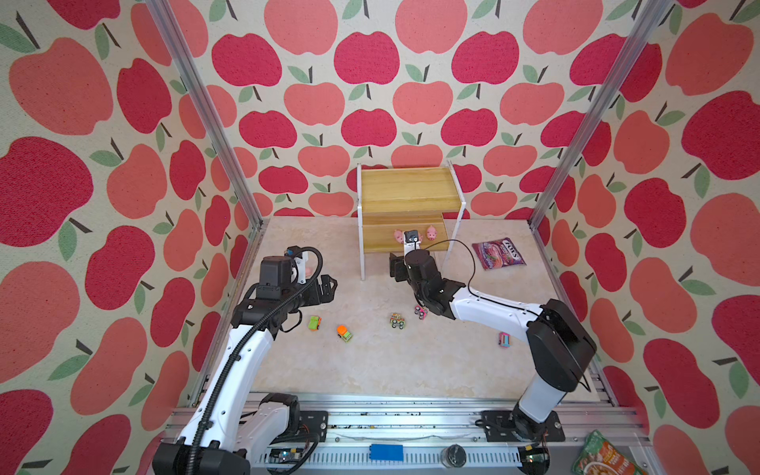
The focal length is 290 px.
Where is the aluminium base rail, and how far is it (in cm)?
(383, 428), 76.8 cm
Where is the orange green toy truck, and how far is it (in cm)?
(342, 331), 89.2 cm
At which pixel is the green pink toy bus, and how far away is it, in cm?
(396, 321), 91.8 cm
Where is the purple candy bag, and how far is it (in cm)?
(502, 252), 108.9 cm
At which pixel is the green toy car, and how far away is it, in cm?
(314, 324), 91.8 cm
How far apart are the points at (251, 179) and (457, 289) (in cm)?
88.3
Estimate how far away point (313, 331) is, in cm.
92.6
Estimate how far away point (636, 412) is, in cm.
77.8
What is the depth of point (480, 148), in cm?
103.3
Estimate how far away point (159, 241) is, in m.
0.719
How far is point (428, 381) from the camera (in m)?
0.828
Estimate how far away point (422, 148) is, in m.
1.031
